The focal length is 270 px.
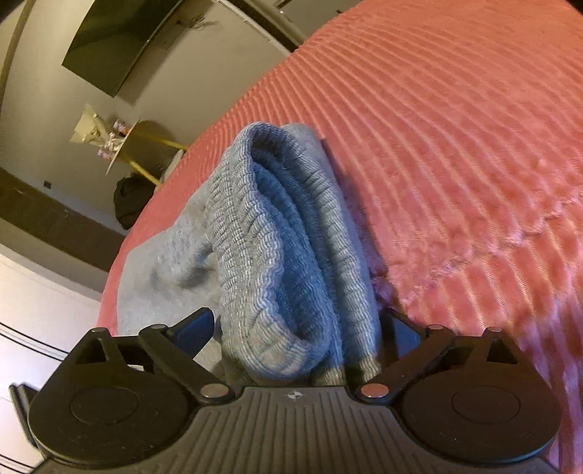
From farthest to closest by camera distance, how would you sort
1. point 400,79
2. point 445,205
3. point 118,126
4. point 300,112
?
point 118,126, point 300,112, point 400,79, point 445,205

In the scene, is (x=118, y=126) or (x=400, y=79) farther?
(x=118, y=126)

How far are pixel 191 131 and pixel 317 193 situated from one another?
2025mm

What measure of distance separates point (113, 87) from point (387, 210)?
2020mm

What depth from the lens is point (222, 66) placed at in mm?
1442

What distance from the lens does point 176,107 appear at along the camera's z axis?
1.613 metres

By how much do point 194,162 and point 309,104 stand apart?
30.6 cm

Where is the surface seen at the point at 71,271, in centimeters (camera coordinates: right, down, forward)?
(-271.5, 23.3, 247.8)

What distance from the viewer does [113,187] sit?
2.119 m

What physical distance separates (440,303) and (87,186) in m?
2.906

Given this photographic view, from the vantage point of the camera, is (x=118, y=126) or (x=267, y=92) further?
(x=118, y=126)

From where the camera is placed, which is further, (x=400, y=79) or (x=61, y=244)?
(x=61, y=244)

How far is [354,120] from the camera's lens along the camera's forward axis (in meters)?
0.227

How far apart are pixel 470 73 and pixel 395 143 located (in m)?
0.098

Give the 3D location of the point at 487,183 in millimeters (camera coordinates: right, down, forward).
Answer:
(111, -40, 128)

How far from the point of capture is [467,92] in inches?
5.99

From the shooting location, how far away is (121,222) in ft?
6.125

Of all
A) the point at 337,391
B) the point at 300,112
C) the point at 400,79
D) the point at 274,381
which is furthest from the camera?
the point at 300,112

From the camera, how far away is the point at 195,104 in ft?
5.341

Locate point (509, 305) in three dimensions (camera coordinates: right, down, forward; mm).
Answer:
(101, 25, 99)

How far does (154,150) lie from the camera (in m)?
1.855

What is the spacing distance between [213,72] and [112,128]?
0.805 m

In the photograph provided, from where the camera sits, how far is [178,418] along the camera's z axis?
46 mm
